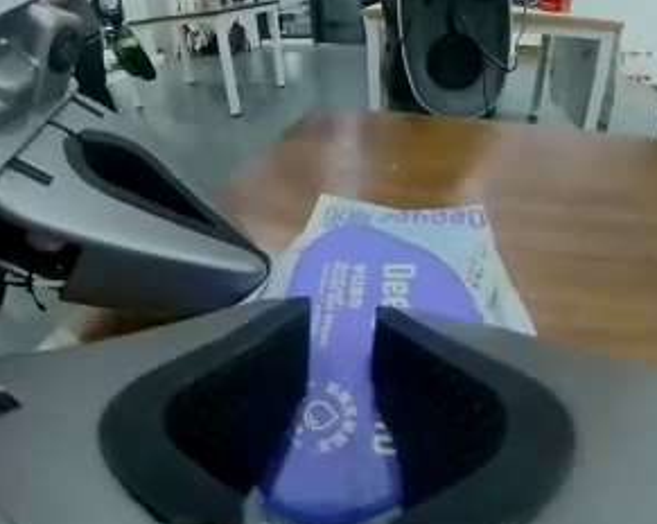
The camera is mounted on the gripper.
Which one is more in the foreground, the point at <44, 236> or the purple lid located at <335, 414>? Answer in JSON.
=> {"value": "point at <44, 236>"}
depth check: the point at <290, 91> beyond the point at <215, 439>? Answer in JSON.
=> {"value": true}
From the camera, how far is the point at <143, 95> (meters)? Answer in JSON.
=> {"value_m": 2.83}
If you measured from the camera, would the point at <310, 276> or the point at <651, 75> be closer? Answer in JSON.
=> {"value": "point at <310, 276>"}
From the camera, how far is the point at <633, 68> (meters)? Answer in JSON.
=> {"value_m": 2.36}
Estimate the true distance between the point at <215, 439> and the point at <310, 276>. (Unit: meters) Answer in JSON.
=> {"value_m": 0.07}
